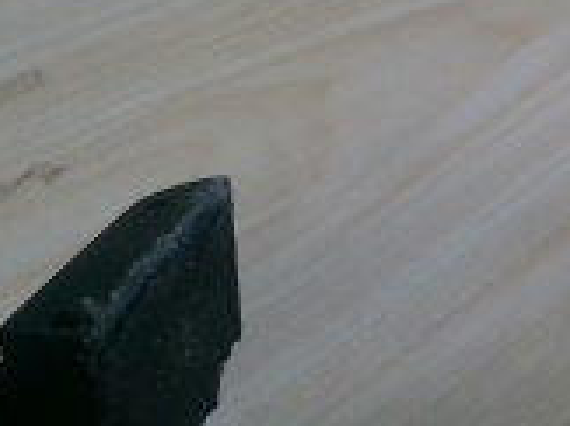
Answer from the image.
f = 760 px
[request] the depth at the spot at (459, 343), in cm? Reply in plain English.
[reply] The range from the camera to the spot at (459, 343) is 13.7 centimetres.
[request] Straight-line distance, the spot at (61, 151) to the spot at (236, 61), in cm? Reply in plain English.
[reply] The distance separating the spot at (61, 151) and the spot at (236, 61) is roughly 4.2 centimetres.
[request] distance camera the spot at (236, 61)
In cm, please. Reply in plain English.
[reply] The spot at (236, 61) has a depth from the camera of 17.9 centimetres.
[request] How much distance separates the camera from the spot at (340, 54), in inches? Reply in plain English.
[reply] The depth of the spot at (340, 54) is 7.0 inches.
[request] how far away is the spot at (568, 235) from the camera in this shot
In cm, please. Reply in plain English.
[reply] In camera coordinates, the spot at (568, 235) has a depth of 14.8 centimetres.
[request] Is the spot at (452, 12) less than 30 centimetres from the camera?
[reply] yes
